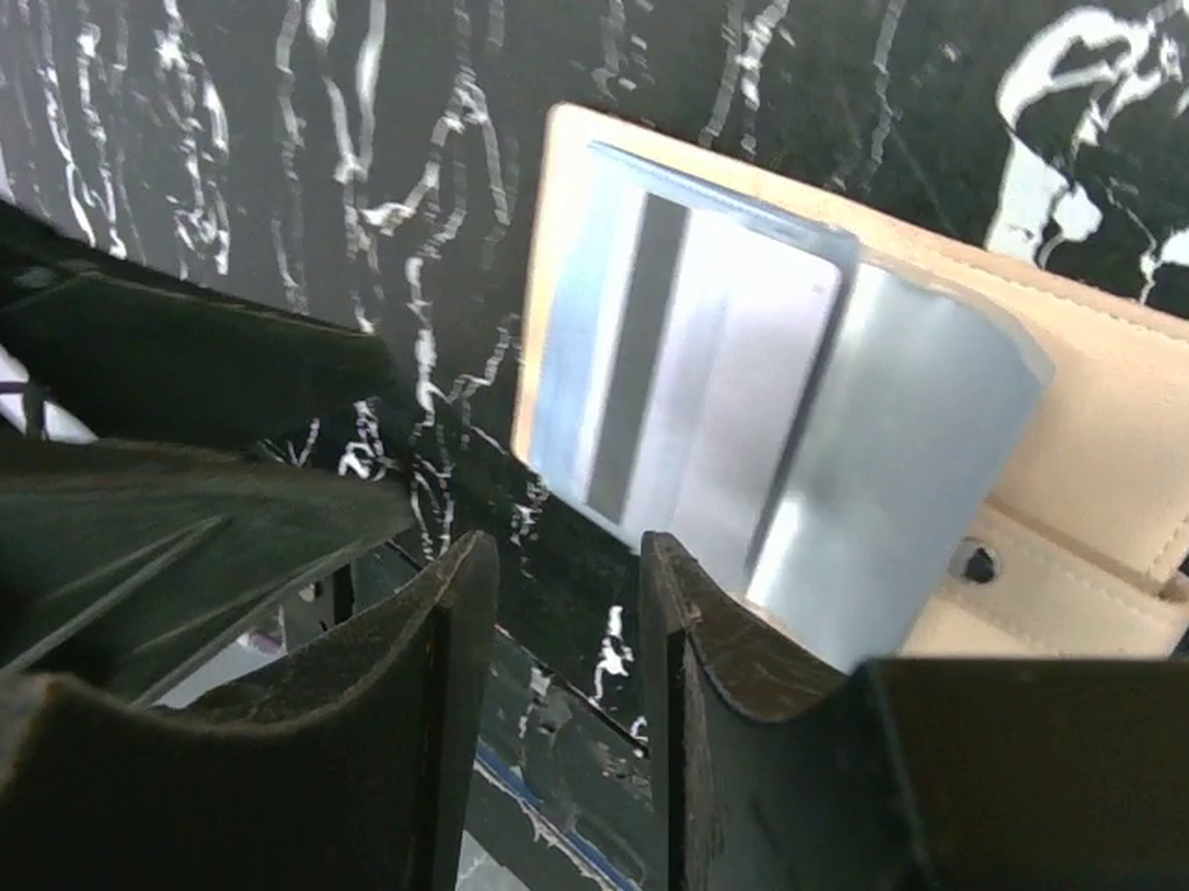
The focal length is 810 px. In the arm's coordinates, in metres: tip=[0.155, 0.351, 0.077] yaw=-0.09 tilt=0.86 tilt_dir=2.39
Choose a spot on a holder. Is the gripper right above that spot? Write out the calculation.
Holder: at (1163, 418)
Spot straight below the gripper: (729, 462)
Offset right in the picture: about 0.079 m
Offset up in the picture: about 0.027 m
Picture right, in the arm's axes = (cos(yaw), sin(yaw)) = (cos(-0.09), sin(-0.09)) = (0.996, -0.090)
Picture up, in the arm's axes = (-sin(yaw), cos(yaw)) = (0.090, 0.996)
Move = offset right * picture right + offset up * picture up = 0.079 * (0.996, -0.090) + 0.027 * (0.090, 0.996) = (0.081, 0.020) m
Goal = tip + move = (0.155, 0.351) + (0.081, 0.020) = (0.236, 0.371) m
Length of the move = sqrt(0.081^2 + 0.020^2) = 0.083 m
Lined up (within 0.02 m)? 0.083 >= 0.02, so no
